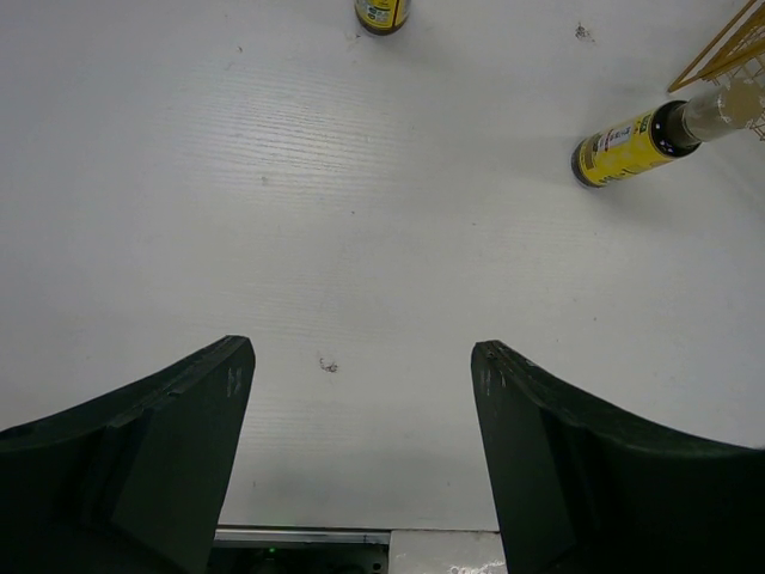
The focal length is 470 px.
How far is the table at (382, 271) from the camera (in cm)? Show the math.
Actual span ≈ 41.1 cm
Edge pixels: (382, 38), (382, 529)
Span in the image = 529 − 38 = 491 px
Distance from the camera = focal length × actual span ÷ span in the image = 470 × 41.1 ÷ 491 = 39.3 cm
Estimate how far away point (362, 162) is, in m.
0.384
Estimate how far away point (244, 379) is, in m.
0.140
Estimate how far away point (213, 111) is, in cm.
37.2
